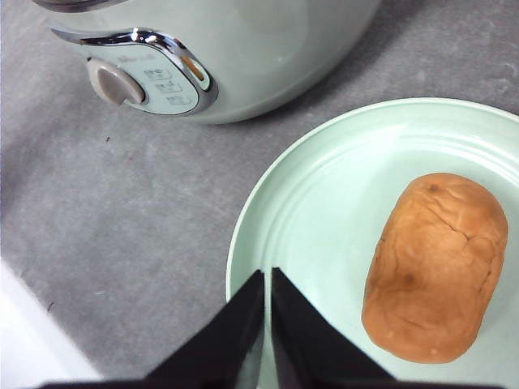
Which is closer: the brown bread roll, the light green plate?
the brown bread roll

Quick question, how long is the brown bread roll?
88 mm

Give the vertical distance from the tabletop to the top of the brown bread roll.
57 mm

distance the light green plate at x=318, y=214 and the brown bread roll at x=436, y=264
94 mm

